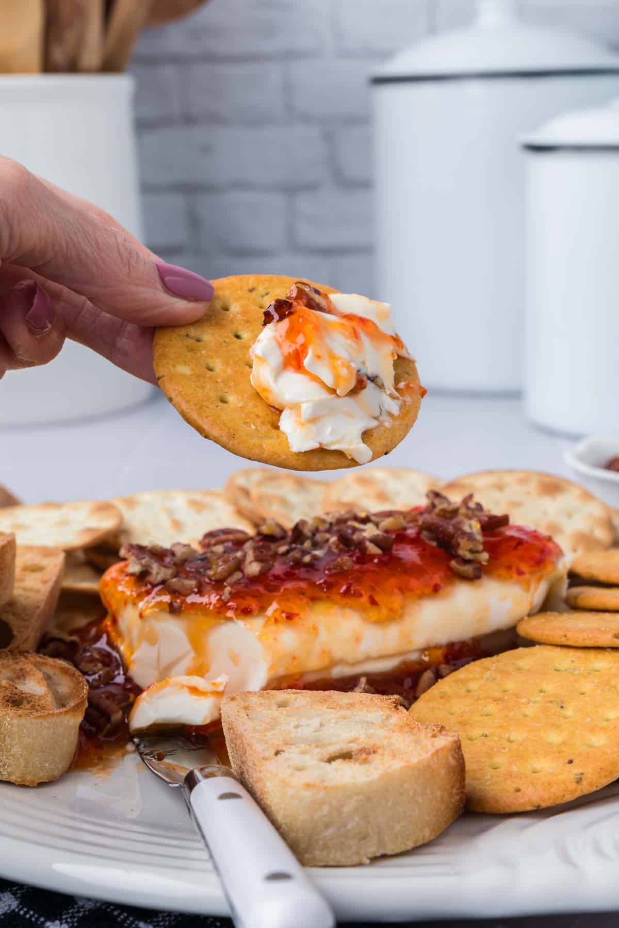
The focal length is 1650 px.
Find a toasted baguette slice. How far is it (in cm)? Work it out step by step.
Pixel: (344, 771)
Edges: (224, 732), (461, 810)
Size in the image = √((461 - 224)² + (810 - 732)²) = 250 px
True size ≈ 5.1 cm
Distance = focal length · true size / size in the image = 1650 · 5.1 / 250 = 33.7 cm
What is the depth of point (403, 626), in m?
0.415
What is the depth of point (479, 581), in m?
0.426
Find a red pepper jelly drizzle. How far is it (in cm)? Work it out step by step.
Pixel: (336, 576)
Edges: (106, 598), (558, 554)
Size in the image = √((558 - 106)² + (598 - 554)²) = 454 px
True size ≈ 11.6 cm
Distance = focal length · true size / size in the image = 1650 · 11.6 / 454 = 42.2 cm
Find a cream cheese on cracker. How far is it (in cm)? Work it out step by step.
Pixel: (330, 371)
Edges: (327, 447), (334, 293)
Size in the image = √((334 - 327)² + (447 - 293)²) = 154 px
True size ≈ 3.6 cm
Distance = focal length · true size / size in the image = 1650 · 3.6 / 154 = 38.6 cm
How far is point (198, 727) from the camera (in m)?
0.386
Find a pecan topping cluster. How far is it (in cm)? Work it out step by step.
Pixel: (315, 547)
Edges: (126, 569), (508, 522)
Size in the image = √((508 - 126)² + (569 - 522)²) = 385 px
True size ≈ 10.0 cm
Distance = focal length · true size / size in the image = 1650 · 10.0 / 385 = 42.9 cm
